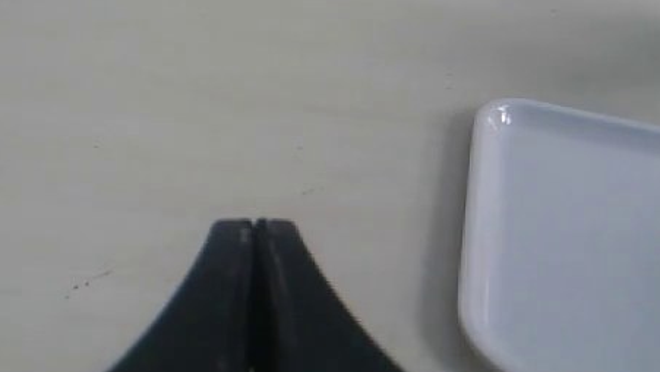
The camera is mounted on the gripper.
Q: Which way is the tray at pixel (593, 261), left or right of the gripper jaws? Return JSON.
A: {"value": "right"}
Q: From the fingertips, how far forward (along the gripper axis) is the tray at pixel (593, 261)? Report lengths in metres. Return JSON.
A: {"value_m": 0.197}
